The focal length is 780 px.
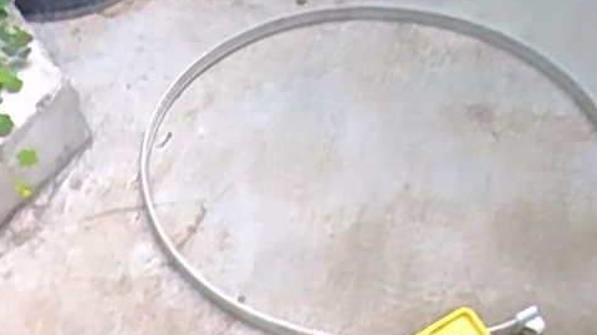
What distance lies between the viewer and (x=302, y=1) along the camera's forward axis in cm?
87.5

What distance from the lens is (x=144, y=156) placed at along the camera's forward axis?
2.322ft

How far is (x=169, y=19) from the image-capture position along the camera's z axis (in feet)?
2.860

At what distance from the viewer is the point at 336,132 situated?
0.722 meters

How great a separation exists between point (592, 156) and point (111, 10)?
1.736ft

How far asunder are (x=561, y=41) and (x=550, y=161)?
0.172m

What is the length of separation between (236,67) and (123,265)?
0.258 m

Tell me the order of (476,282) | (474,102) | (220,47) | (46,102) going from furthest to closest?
(220,47) → (474,102) → (46,102) → (476,282)

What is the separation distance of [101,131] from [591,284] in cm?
44.5

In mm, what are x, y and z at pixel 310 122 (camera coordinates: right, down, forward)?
(11, -42, 731)

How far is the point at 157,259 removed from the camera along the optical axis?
2.047 feet

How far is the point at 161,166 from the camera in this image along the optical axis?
2.294 ft

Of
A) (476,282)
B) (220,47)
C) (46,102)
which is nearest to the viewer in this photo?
(476,282)

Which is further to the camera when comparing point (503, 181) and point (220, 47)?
point (220, 47)

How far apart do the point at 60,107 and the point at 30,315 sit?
0.188 meters

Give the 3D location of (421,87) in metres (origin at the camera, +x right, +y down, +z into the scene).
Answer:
(0.118, -0.077, 0.759)

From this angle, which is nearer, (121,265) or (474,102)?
(121,265)

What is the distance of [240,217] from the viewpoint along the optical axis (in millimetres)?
655

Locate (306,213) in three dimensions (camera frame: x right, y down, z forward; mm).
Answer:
(7, 38, 652)

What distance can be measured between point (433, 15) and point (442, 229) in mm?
294

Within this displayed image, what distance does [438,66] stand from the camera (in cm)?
78.1

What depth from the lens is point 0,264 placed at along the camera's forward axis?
0.622 m

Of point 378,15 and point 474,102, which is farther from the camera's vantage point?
point 378,15
